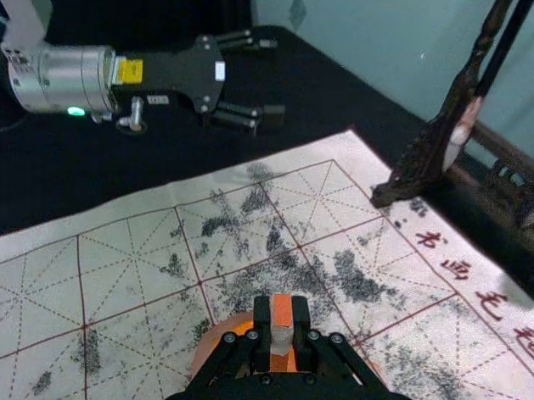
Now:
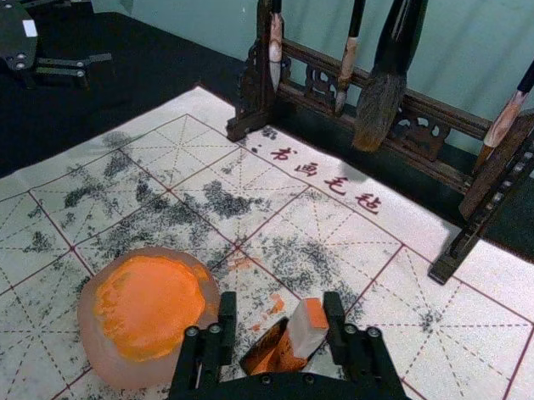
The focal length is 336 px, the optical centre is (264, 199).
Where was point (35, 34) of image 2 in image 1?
[222, 77]
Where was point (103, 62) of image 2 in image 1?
[276, 115]
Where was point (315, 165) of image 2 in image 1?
[467, 266]
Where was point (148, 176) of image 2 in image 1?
[282, 224]
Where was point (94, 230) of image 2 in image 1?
[222, 270]
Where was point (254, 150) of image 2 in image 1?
[397, 224]
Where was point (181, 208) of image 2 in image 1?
[307, 273]
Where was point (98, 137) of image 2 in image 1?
[244, 165]
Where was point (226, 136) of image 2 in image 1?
[369, 199]
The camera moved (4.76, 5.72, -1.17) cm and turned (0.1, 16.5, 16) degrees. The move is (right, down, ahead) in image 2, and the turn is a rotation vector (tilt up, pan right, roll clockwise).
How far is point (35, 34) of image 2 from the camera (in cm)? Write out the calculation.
In image 1: (222, 77)
Lens distortion: small
With the camera's turn undone = (222, 77) rotated by (-0.1, -16.5, -16) degrees = (82, 98)
Parallax in y = 98 - 34 = 64 px
Pixels from centre = 98 - 199 = -101 px
Depth = (focal length * move down - pixels from centre * move ahead) / parallax = (336 * 5.72 - (-101) * (-1.17)) / 64 = (1921.92 - 118.17) / 64 = 1803.75 / 64 = 28.2 cm
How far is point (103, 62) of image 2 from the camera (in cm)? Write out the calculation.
In image 1: (276, 115)
Lens distortion: small
With the camera's turn undone = (276, 115) rotated by (-0.1, -16.5, -16) degrees = (154, 126)
Parallax in y = 126 - 62 = 64 px
Pixels from centre = 126 - 199 = -73 px
Depth = (focal length * move down - pixels from centre * move ahead) / parallax = (336 * 5.72 - (-73) * (-1.17)) / 64 = (1921.92 - 85.41) / 64 = 1836.51 / 64 = 28.7 cm
